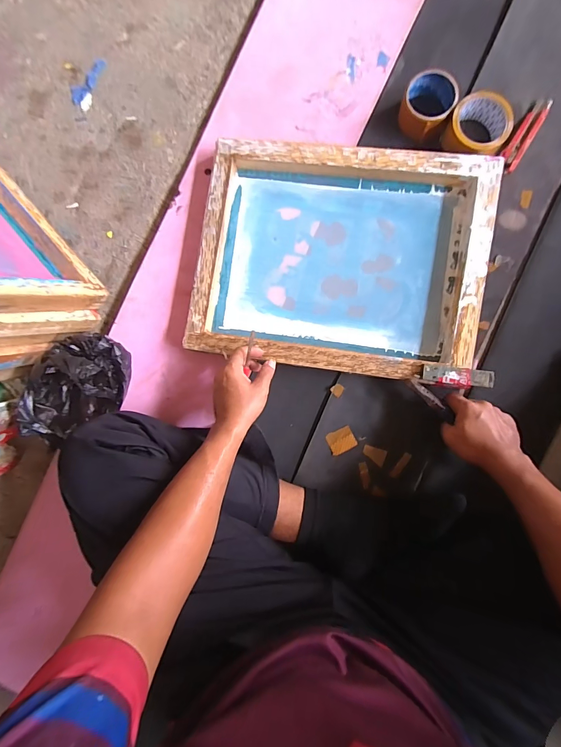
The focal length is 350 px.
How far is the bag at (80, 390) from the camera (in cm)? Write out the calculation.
Edge pixels: (22, 391), (127, 390)
Physical size ≈ 18.3 cm
Size in pixels = √((127 − 22)² + (391 − 390)²) = 105 px
Depth = focal length × physical size ÷ size in pixels = 350 × 18.3 ÷ 105 = 61.0 cm
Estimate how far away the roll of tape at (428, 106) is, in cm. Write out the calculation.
Edge pixels: (447, 72), (404, 135)
Physical size ≈ 13.0 cm
Size in pixels = √((447 − 404)² + (135 − 72)²) = 76 px
Depth = focal length × physical size ÷ size in pixels = 350 × 13.0 ÷ 76 = 59.9 cm
